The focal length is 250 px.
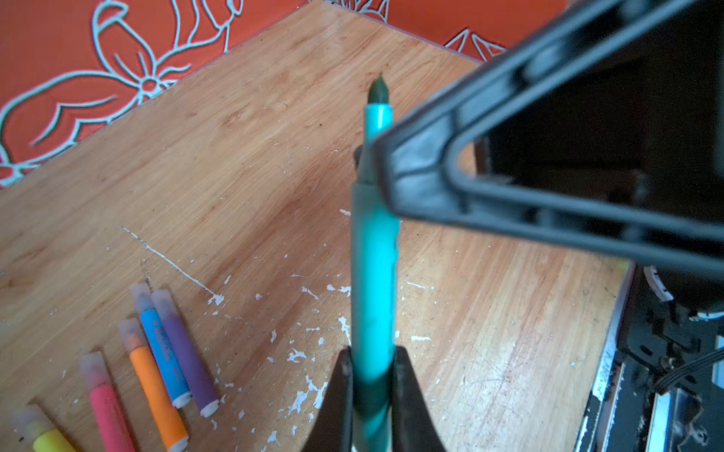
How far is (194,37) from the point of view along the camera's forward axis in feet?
1.562

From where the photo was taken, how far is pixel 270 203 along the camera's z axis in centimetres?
33.7

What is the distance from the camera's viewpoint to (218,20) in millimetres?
493

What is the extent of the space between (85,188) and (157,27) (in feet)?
0.904

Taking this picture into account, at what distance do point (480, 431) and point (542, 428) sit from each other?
54 millimetres

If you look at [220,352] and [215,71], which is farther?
[215,71]

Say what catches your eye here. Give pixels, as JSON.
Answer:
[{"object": "green pen", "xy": [374, 273]}]

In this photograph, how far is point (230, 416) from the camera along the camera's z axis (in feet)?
0.761

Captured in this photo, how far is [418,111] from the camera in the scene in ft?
0.160

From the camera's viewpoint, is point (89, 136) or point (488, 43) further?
point (488, 43)

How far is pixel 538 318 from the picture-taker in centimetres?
26.5

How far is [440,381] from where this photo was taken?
24.2 centimetres

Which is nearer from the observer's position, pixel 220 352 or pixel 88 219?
pixel 220 352

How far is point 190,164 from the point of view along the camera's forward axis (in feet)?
1.214

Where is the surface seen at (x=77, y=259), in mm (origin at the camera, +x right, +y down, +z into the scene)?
(-351, 48, 305)

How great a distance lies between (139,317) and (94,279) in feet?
0.297

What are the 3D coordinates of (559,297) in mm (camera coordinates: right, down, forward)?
(207, 81, 274)

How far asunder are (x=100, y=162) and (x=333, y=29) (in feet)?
1.518
